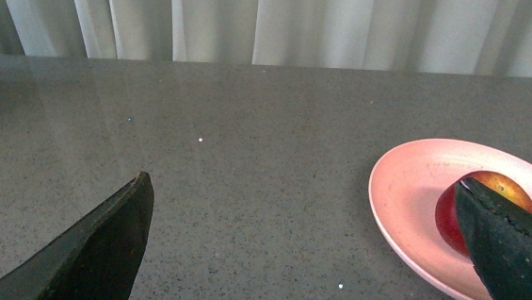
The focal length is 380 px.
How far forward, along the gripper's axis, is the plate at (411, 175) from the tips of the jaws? ~11.0 inches
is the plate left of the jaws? No
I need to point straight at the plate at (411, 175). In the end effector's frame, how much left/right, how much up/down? 6.7 inches to the right / 9.0 inches down
